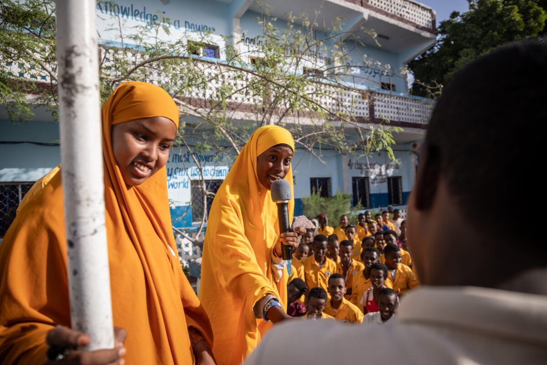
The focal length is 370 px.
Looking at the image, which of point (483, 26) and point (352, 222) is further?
point (483, 26)

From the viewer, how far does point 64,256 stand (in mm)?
1160

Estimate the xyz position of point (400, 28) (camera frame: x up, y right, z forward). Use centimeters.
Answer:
(506, 421, 1214)

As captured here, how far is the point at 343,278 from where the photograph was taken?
4500mm

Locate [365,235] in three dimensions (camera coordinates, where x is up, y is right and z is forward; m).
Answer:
(-1.25, 2.19, 8.71)

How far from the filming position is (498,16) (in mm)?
12438

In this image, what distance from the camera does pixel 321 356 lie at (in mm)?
523

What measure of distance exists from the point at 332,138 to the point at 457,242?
6.31 m

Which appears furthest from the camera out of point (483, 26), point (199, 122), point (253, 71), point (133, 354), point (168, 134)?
point (483, 26)

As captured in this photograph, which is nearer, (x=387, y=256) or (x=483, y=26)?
(x=387, y=256)

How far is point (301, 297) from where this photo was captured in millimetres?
4898

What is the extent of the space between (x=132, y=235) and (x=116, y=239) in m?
0.07

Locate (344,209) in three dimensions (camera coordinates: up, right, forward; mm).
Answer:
(-761, 2035, 10492)

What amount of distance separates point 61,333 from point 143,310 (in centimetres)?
66

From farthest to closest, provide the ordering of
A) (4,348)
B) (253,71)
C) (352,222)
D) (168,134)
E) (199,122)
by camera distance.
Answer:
(352,222), (199,122), (253,71), (168,134), (4,348)

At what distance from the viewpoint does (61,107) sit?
0.61 m

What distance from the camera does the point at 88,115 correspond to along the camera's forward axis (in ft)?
2.04

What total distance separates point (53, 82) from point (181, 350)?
5178 mm

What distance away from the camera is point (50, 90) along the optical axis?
5289 mm

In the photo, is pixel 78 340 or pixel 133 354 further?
pixel 133 354

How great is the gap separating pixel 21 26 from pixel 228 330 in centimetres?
390

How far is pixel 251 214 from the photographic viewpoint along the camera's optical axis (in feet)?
7.95

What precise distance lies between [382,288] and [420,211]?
4091 mm
